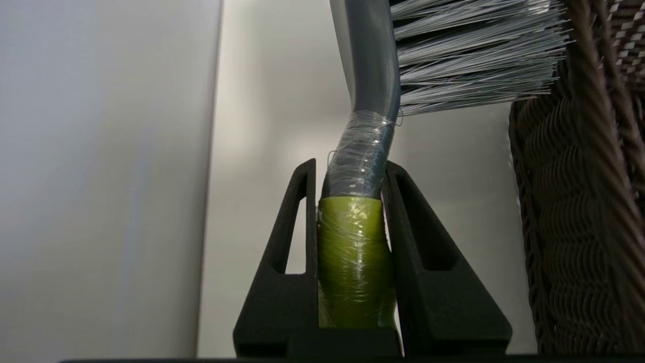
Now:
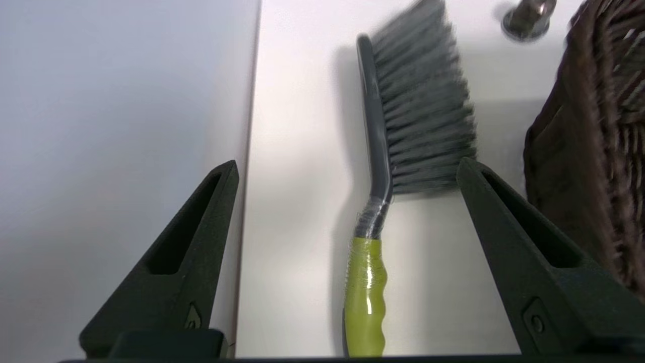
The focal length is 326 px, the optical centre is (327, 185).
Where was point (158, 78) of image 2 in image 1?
[112, 58]
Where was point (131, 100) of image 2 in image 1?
[80, 81]
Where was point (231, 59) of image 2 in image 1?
[195, 36]
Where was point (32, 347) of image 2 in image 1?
out of view
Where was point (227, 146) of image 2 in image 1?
[190, 129]
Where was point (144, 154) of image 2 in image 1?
[94, 140]
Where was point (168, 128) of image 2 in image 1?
[122, 111]
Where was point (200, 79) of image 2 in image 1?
[161, 58]
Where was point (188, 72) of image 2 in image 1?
[147, 50]
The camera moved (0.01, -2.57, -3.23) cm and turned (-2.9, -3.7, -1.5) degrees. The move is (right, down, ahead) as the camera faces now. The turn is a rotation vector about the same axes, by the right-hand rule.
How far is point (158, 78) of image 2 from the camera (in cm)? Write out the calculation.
In image 1: (112, 58)
Lens distortion: small
Without the rotation = (112, 58) rotated by (2.9, 3.7, 1.5) degrees = (140, 39)
Shift in y = 39 − 78 = -39 px
Pixels from centre = 39 − 185 = -146 px
Depth = (focal length × move down − pixels from centre × move ahead) / shift = (326 × (-2.57) − (-146) × (-3.23)) / (-39) = (-837.82 − 471.58) / (-39) = -1309.4 / (-39) = 33.6 cm
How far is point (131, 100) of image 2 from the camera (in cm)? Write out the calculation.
In image 1: (80, 81)
Lens distortion: small
Without the rotation = (80, 81) rotated by (2.9, 3.7, 1.5) degrees = (111, 62)
Shift in y = 62 − 100 = -38 px
Pixels from centre = 62 − 185 = -123 px
Depth = (focal length × move down − pixels from centre × move ahead) / shift = (326 × (-2.57) − (-123) × (-3.23)) / (-38) = (-837.82 − 397.29) / (-38) = -1235.11 / (-38) = 32.5 cm
